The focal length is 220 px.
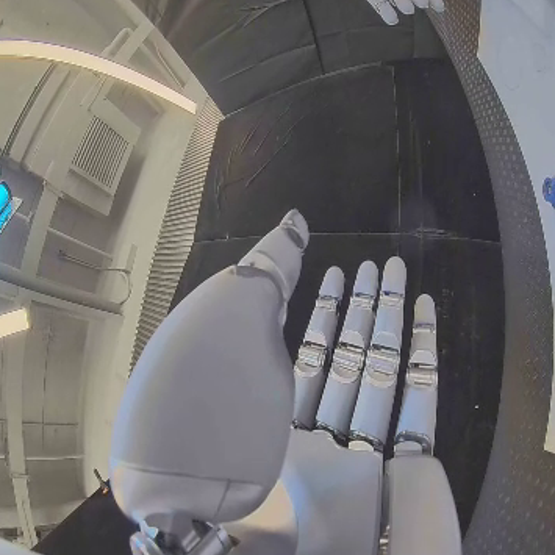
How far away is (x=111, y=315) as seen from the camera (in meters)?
1.322

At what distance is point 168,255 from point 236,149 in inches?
24.53

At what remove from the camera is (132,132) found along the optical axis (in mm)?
1470

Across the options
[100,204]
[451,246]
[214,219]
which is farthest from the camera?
[100,204]

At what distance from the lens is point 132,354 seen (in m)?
1.124

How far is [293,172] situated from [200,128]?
97.5cm

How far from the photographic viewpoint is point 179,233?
44.96 inches

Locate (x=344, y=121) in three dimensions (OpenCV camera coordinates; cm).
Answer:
(27.2, -51.2, 75.9)

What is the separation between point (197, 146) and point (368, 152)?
3.714 feet

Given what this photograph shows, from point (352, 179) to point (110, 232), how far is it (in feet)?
6.313

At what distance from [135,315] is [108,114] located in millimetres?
1384

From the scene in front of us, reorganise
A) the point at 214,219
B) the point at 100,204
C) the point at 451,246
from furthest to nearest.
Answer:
the point at 100,204, the point at 214,219, the point at 451,246

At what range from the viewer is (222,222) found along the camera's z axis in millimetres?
975

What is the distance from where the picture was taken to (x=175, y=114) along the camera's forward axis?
1646 millimetres

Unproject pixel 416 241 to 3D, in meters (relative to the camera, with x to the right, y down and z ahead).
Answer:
(0.413, -0.094, 0.552)

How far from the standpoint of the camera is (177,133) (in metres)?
1.519

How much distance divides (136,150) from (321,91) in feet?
5.719

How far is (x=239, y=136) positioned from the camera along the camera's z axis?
42.40 inches

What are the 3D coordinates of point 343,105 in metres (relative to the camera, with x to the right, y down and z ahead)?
(0.280, -0.592, 0.780)

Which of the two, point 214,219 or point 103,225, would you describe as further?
point 103,225

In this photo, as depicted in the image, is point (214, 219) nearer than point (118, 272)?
Yes

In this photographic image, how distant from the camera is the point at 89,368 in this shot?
1.288 metres
